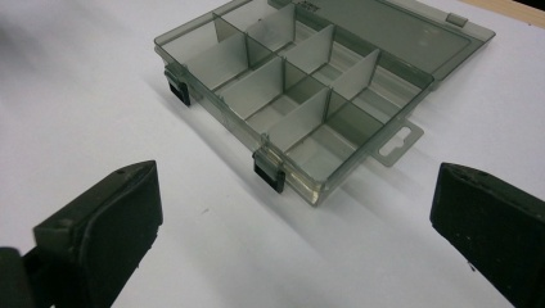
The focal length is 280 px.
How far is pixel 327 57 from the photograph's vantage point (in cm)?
26.8

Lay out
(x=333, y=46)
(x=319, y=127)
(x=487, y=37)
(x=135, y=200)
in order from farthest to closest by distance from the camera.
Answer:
1. (x=487, y=37)
2. (x=333, y=46)
3. (x=319, y=127)
4. (x=135, y=200)

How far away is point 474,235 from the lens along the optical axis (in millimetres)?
75

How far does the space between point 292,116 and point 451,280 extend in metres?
0.142

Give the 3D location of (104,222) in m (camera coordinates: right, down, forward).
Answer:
(-0.036, 0.015, 0.060)

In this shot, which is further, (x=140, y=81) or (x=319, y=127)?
(x=140, y=81)

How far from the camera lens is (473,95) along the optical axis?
0.824 feet

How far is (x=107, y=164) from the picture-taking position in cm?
22.1

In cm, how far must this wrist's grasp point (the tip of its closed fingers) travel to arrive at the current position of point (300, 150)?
11.0

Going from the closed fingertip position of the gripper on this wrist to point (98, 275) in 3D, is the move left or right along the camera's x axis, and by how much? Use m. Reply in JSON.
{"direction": "left", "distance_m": 0.045}

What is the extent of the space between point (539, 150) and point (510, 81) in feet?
0.261

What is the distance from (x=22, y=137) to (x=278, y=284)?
0.811 feet

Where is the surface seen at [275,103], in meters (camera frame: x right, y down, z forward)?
(0.003, -0.045, 0.249)

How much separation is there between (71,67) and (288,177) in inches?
10.39

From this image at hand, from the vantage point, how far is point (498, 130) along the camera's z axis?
0.754 ft

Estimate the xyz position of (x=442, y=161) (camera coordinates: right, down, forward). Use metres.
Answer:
(0.132, 0.006, 0.215)

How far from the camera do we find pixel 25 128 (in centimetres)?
24.4

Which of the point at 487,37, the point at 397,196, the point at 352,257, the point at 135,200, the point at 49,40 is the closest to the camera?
the point at 135,200

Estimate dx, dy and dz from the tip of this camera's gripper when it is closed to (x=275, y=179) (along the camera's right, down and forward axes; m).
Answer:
(-0.006, 0.010, 0.074)

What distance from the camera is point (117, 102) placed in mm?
259

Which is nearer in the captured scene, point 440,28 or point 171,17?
point 440,28

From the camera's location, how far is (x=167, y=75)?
0.236 metres

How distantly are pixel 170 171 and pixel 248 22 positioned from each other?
0.596 ft

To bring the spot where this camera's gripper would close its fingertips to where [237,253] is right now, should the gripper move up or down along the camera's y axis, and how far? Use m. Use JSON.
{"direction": "down", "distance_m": 0.059}

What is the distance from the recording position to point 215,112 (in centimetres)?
22.8

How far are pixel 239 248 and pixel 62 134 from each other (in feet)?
0.615

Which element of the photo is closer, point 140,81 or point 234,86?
point 234,86
